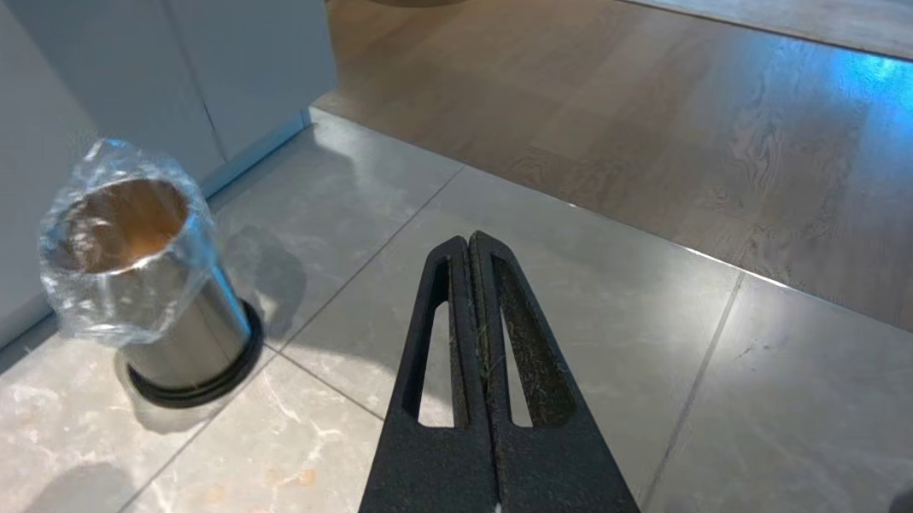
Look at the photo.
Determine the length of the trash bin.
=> 0.369 m.
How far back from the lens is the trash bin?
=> 0.676 m.
